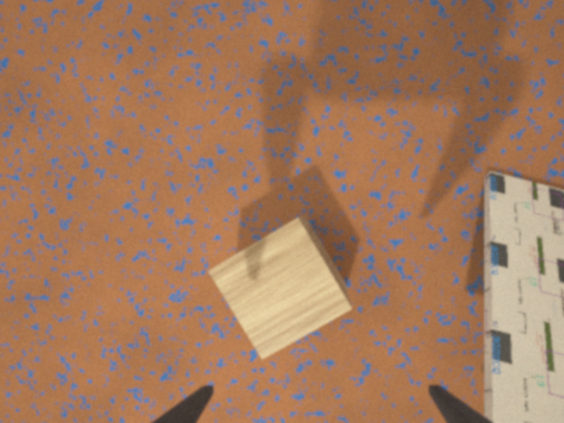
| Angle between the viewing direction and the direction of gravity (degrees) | 8 |
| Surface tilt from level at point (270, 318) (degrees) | 0 |
